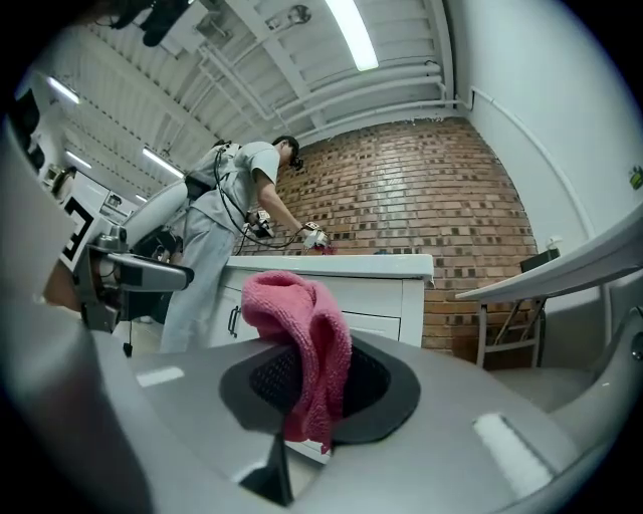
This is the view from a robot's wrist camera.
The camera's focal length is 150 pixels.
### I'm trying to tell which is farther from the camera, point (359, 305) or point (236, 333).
point (236, 333)

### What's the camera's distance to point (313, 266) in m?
about 0.419m

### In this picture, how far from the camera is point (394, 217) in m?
about 0.921m

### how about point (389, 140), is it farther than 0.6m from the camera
yes

